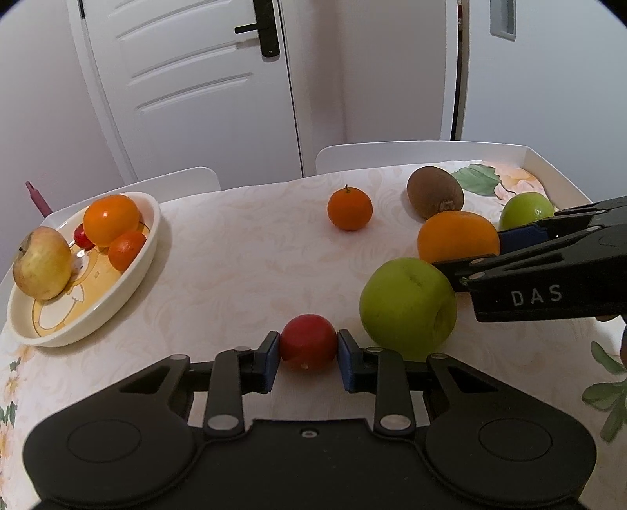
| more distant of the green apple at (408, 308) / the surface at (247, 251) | the surface at (247, 251) |
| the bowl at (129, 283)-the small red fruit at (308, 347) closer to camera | the small red fruit |
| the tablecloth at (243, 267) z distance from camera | 8.6 inches |
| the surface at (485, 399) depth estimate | 2.5 inches |
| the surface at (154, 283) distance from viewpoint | 8.6 inches |
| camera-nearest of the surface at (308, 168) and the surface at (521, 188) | the surface at (521, 188) |
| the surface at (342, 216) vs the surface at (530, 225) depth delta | 3.0 inches |
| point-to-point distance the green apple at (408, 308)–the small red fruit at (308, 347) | 2.0 inches |
